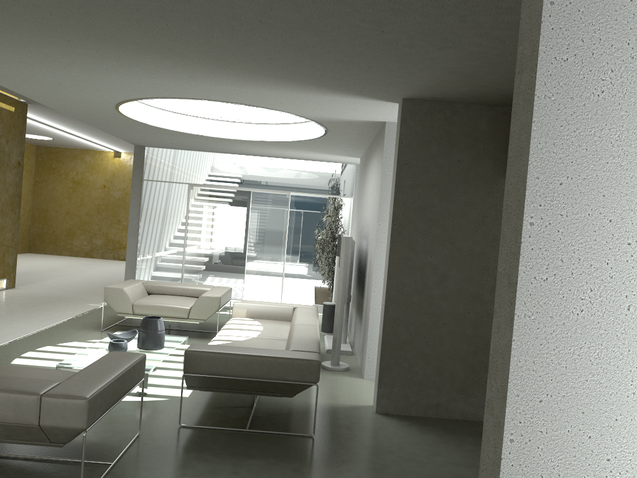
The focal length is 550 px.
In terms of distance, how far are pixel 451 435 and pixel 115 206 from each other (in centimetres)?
1460

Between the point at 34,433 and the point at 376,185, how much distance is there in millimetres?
4180

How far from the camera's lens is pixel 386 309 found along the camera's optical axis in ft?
15.5

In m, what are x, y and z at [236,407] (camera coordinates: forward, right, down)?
(4.59, -0.68, 1.40)

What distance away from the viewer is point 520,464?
178 centimetres

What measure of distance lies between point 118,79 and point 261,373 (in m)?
2.86

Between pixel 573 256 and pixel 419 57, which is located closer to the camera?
pixel 573 256

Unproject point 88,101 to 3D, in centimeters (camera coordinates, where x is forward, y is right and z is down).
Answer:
(600, -251, -149)

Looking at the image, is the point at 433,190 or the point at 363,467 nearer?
the point at 363,467

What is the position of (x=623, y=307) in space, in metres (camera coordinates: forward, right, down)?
(1.77, 0.98, 0.22)

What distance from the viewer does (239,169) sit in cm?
968

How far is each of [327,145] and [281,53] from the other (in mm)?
4107

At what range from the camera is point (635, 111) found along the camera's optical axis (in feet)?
5.76

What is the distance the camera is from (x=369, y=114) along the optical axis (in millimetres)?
5466

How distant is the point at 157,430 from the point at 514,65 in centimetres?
351

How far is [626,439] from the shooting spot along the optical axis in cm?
178

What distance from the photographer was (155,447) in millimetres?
3679

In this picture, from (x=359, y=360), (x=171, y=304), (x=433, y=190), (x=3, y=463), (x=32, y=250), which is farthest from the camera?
(x=32, y=250)

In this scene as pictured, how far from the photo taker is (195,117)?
7.65m

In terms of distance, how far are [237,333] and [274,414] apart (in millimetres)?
1227

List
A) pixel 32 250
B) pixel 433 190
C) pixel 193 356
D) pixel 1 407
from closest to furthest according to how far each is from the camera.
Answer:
pixel 1 407
pixel 193 356
pixel 433 190
pixel 32 250

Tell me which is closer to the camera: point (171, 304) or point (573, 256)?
point (573, 256)

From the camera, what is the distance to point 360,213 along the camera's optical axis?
7.95 meters
